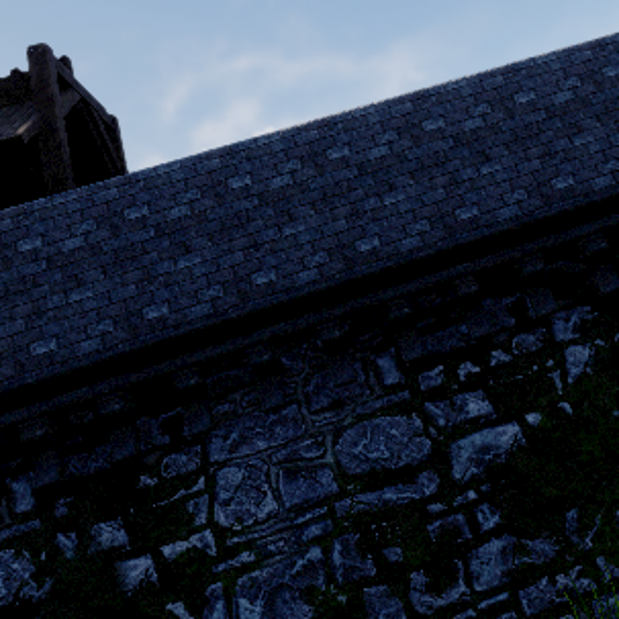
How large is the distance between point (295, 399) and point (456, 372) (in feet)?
7.42

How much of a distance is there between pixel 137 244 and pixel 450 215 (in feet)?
14.6

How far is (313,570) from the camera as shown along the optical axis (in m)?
9.17

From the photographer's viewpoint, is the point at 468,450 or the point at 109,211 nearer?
the point at 468,450

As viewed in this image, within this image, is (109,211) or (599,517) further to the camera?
(109,211)

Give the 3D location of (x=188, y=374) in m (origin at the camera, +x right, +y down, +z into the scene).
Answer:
(-1.54, 0.78, 9.49)

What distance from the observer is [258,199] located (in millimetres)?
9620

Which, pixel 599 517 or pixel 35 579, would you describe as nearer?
pixel 599 517

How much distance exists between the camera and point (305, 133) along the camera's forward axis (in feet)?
31.8

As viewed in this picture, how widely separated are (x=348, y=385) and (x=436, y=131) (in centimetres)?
389

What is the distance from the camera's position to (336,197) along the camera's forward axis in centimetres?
945

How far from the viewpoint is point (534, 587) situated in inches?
343

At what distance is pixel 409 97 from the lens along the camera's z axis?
9559mm

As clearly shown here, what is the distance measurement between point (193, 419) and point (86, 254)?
2750 millimetres

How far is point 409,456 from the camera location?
9200 millimetres

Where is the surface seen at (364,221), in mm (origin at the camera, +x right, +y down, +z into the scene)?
(809, -1281, 9324)

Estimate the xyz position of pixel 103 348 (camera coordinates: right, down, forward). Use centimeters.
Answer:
(-266, 41, 956)

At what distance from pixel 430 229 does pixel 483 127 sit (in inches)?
71.6

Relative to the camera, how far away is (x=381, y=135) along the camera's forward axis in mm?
9515

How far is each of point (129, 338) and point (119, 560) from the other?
2.75 meters

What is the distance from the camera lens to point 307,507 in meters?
9.30
